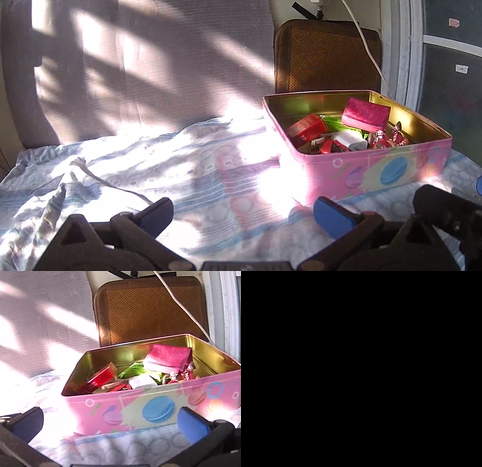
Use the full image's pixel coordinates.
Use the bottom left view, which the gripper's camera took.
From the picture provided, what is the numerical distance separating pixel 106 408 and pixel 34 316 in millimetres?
394

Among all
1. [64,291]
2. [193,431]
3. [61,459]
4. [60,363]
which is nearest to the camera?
[193,431]

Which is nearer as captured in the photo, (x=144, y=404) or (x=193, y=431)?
(x=193, y=431)

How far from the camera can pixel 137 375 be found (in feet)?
1.445

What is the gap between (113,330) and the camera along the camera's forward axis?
22.59 inches

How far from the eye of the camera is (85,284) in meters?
0.534

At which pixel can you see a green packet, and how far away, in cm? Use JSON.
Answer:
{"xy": [133, 370], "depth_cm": 46.9}

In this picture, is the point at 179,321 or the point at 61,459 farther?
the point at 179,321

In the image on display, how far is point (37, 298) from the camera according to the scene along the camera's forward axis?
52.1 centimetres

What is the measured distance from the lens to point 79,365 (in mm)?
460

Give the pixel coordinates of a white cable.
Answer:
(169, 291)

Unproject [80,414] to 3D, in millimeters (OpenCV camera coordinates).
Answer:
(-58, 66, 288)

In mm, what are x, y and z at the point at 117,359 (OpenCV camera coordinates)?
(-7, -27, 565)

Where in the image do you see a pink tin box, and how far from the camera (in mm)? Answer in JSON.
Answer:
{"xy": [152, 403], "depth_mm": 282}

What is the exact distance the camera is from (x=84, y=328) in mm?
573

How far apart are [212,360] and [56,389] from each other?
0.378 meters

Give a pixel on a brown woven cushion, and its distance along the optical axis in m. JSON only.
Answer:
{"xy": [150, 309], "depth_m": 0.569}

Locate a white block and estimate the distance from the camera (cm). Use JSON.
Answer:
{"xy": [141, 381], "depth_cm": 39.3}

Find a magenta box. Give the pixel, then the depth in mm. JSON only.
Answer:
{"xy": [169, 356], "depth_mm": 430}

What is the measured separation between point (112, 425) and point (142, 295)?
396mm

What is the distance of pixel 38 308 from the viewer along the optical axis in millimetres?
531

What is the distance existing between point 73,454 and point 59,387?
0.280 m

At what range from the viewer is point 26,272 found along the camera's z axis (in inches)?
19.30
